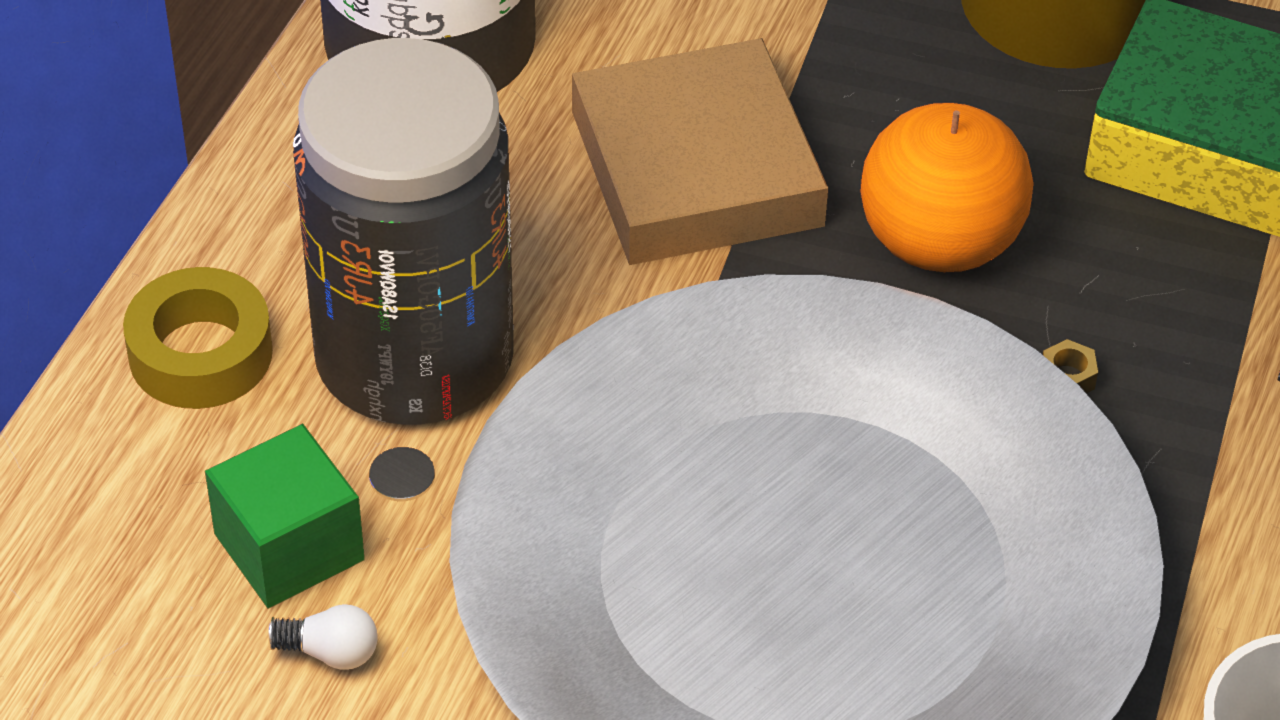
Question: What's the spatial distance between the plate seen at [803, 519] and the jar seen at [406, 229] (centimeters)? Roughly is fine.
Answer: about 18 cm

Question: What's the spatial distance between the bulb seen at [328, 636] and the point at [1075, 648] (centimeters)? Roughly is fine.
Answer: about 26 cm

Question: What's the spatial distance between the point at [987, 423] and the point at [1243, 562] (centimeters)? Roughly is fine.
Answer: about 11 cm

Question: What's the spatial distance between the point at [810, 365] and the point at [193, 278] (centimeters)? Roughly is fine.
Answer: about 24 cm

